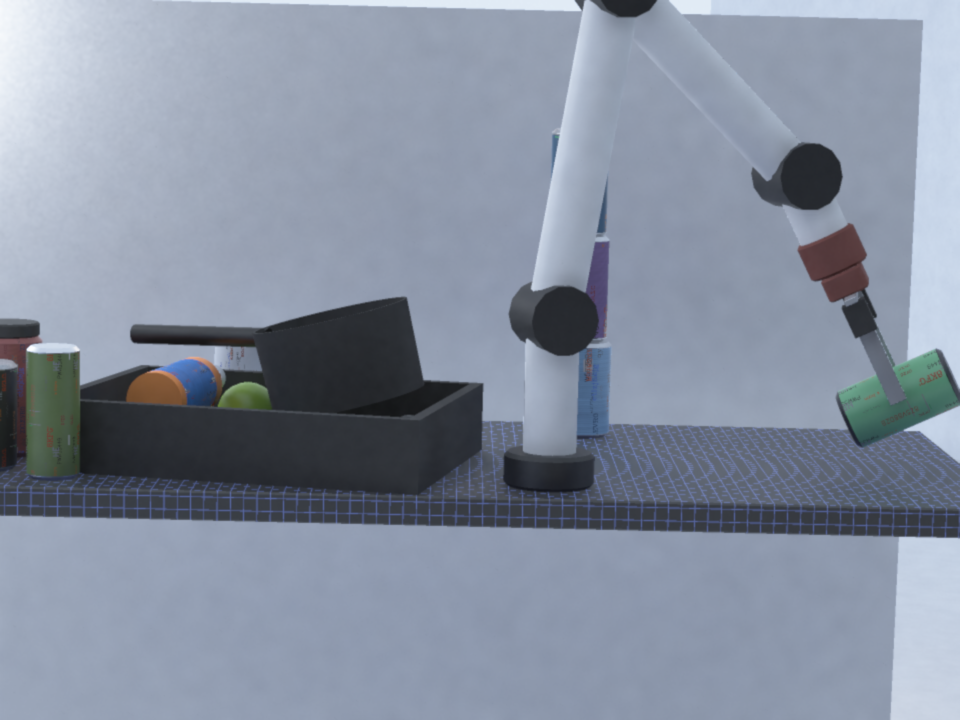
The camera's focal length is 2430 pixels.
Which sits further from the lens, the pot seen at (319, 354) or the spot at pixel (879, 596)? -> The spot at pixel (879, 596)
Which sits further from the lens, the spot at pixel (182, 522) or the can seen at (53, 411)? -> The spot at pixel (182, 522)
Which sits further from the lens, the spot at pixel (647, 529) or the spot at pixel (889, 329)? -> The spot at pixel (889, 329)
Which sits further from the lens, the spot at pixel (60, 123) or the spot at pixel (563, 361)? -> The spot at pixel (60, 123)
